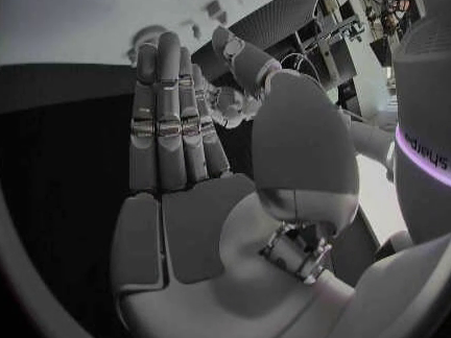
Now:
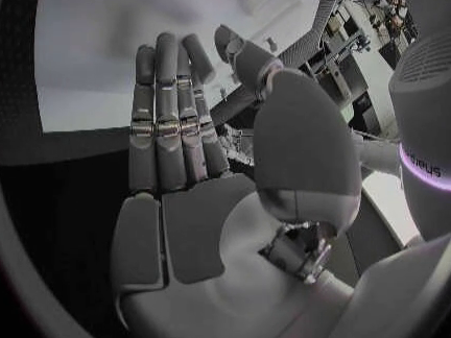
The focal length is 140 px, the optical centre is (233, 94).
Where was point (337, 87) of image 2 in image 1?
[326, 66]
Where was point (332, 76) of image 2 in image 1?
[322, 56]
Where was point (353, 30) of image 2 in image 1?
[348, 14]
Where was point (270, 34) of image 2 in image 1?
out of view
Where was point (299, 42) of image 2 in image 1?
out of view
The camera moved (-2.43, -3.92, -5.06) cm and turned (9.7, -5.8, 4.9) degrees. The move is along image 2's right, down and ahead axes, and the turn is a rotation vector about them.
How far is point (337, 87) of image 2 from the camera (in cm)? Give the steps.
In image 1: (326, 66)
Lens distortion: too large to triangulate
Estimated depth ~ 110.3 cm
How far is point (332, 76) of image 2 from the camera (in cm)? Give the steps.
In image 1: (322, 56)
Lens distortion: too large to triangulate
Estimated depth ~ 112.6 cm
